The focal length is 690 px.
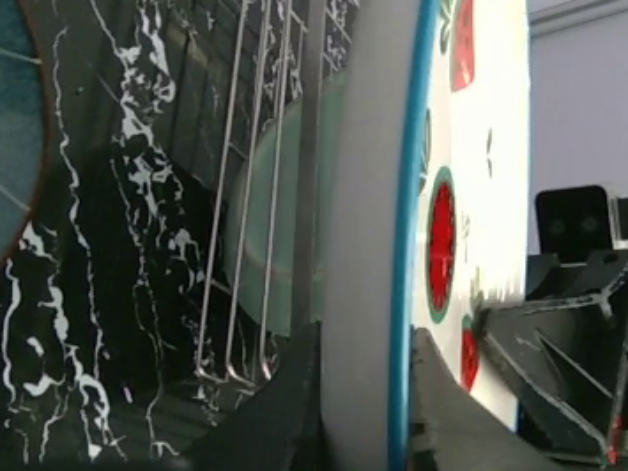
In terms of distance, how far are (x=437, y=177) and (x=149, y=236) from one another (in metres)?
0.297

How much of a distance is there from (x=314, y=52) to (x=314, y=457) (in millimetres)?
422

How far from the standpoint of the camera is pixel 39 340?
1.217 ft

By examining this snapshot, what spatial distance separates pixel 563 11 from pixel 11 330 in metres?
0.840

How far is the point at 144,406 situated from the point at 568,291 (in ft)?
0.866

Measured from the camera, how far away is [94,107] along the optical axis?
43.9 cm

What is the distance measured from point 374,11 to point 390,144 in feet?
0.076

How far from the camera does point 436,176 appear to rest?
0.649 ft

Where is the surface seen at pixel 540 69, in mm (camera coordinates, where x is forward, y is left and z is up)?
(960, -324, 236)

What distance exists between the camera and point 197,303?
0.490 m

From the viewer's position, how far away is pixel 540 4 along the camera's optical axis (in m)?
0.930

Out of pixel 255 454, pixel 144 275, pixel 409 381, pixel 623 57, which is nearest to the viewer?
pixel 255 454

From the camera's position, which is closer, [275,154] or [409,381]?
[409,381]

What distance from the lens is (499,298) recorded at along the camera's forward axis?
25.7cm

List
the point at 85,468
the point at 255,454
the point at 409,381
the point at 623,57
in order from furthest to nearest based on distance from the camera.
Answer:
the point at 623,57, the point at 409,381, the point at 255,454, the point at 85,468

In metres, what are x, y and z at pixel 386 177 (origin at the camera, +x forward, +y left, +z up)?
(0.097, -0.010, 0.008)

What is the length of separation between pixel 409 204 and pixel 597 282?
0.232 meters

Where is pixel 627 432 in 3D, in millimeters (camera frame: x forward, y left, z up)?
(272, -129, -82)

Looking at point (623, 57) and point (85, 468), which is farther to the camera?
point (623, 57)

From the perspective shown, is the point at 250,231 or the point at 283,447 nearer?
the point at 283,447

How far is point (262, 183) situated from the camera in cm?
46.5

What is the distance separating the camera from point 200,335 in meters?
0.480

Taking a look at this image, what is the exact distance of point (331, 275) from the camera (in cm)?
10.0
